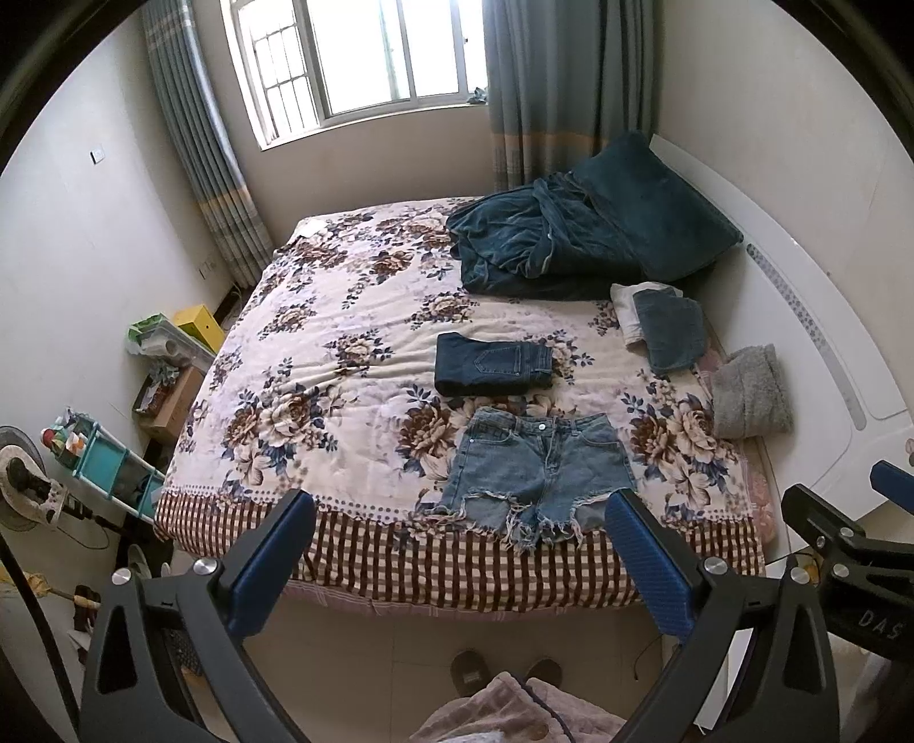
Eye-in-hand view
* **the jeans near (x=468, y=367) maximum length:** 24.0 cm
* **closer: the denim shorts near (x=528, y=480) or the floral bedspread near (x=319, y=395):** The denim shorts
* **the denim shorts near (x=528, y=480) / the grey towel near (x=747, y=388) distance:** 51.2 cm
